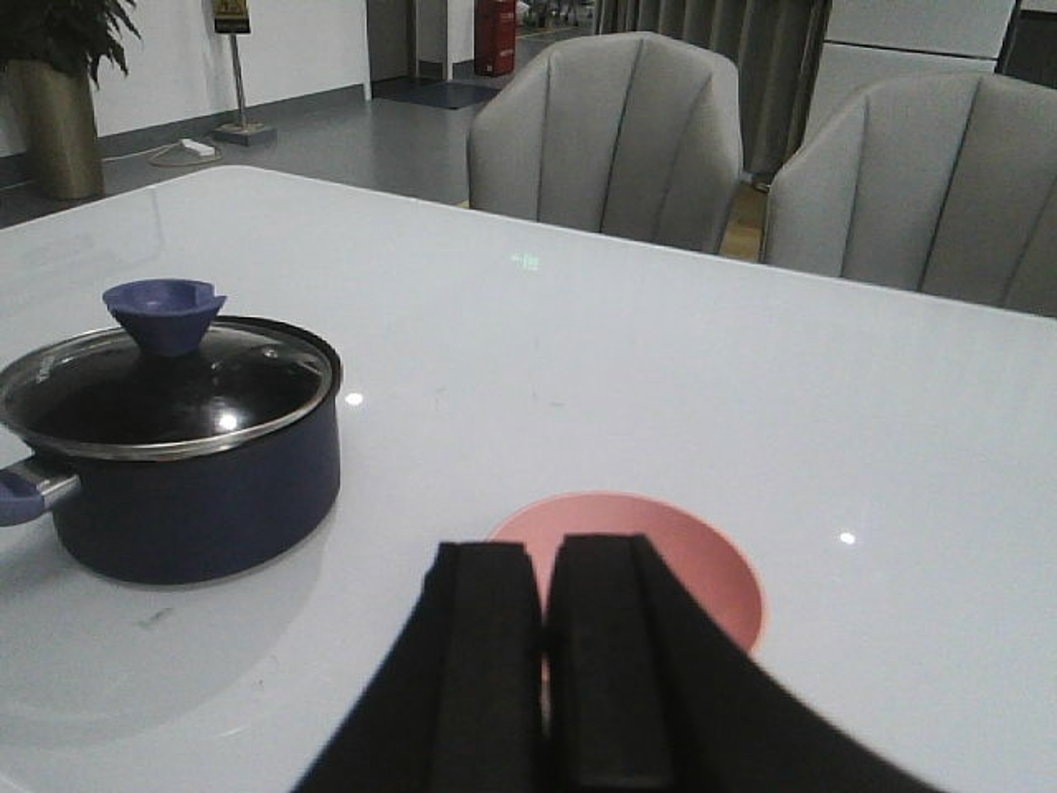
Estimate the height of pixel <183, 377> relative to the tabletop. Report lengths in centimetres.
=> 10.2 cm
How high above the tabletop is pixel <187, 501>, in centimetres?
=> 6.3 cm
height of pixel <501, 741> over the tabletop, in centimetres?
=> 25.9 cm
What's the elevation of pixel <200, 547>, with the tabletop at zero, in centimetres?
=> 3.1 cm
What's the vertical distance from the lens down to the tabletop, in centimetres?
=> 32.5 cm
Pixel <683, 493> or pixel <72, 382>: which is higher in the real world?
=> pixel <72, 382>
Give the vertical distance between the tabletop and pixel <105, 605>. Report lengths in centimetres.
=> 0.0 cm
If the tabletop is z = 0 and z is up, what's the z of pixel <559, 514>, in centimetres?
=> 5.3 cm
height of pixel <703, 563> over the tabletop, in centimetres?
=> 3.4 cm
